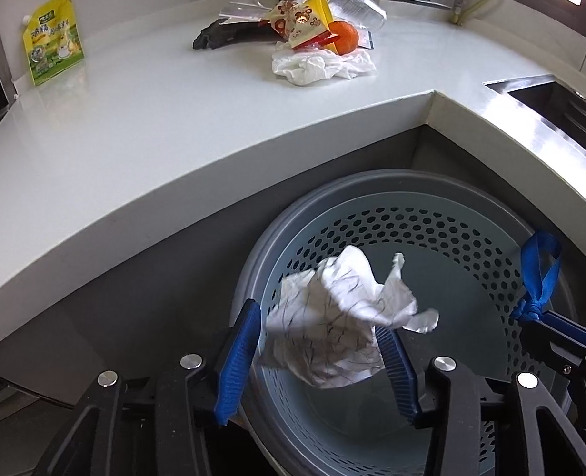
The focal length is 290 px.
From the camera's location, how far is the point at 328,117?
0.565 ft

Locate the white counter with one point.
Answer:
(128, 129)

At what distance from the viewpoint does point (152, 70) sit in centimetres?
25.7

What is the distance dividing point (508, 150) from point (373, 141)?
0.113 metres

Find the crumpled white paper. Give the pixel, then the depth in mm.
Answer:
[342, 324], 126 mm

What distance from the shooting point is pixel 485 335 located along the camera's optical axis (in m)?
0.257

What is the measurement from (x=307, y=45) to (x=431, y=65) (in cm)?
15.6

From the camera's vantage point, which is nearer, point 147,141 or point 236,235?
point 147,141

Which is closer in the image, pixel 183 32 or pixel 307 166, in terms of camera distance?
pixel 307 166

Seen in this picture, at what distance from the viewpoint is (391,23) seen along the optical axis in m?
0.413

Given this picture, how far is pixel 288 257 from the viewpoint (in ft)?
0.741

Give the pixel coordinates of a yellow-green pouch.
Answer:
(54, 41)

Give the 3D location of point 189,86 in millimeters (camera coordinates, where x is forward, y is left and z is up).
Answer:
(214, 91, 128)

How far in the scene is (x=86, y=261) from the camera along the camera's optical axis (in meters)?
0.134

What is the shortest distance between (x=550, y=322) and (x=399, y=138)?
0.202m

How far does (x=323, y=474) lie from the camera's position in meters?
0.112

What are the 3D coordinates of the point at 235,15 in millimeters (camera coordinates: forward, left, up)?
(280, 78, 273)

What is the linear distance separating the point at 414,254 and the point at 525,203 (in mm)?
137

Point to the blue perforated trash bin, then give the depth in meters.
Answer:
[461, 229], 0.252 meters

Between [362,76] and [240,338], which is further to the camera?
[362,76]

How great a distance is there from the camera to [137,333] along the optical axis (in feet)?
0.658

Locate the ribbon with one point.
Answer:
(540, 272)
